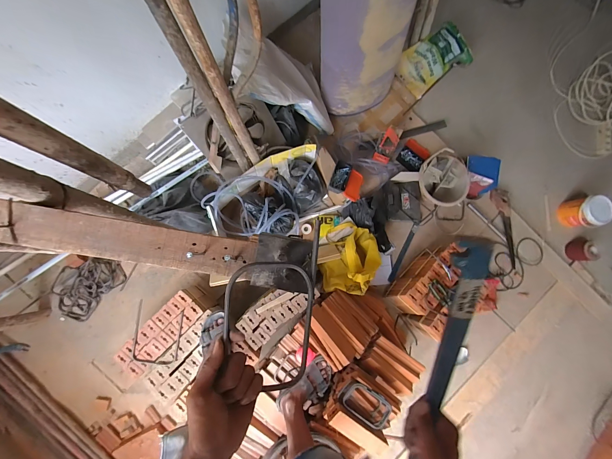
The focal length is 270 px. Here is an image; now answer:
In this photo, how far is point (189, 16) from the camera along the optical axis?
61.3 cm

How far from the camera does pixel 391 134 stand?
4.392 ft

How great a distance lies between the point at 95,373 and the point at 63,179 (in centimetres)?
85.1

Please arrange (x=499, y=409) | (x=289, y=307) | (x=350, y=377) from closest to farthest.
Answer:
(x=350, y=377)
(x=289, y=307)
(x=499, y=409)

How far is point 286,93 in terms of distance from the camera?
1.118 metres

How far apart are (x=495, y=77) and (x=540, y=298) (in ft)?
4.022

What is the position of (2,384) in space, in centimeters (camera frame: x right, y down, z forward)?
(-128.2, 65.4, 114.5)

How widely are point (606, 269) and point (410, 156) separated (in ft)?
4.096

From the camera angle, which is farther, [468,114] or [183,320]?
[468,114]

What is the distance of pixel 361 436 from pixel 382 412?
0.112 metres

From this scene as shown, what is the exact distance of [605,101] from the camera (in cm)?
156.1

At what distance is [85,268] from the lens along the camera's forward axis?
120.5cm

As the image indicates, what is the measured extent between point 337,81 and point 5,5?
1.057 m

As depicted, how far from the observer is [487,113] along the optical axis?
1573 mm

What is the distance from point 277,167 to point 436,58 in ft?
3.458

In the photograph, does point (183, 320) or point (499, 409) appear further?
point (499, 409)

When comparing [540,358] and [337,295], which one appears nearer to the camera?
[337,295]

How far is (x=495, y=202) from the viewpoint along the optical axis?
148.0 cm

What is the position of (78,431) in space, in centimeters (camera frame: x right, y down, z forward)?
(-97.4, 86.6, 116.3)

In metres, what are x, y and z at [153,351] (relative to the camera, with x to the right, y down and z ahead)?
(-0.581, 0.465, 1.030)

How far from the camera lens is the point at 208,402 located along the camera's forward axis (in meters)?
0.296

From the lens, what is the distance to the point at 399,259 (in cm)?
141.1

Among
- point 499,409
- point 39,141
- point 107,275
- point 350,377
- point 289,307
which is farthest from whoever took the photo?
point 499,409
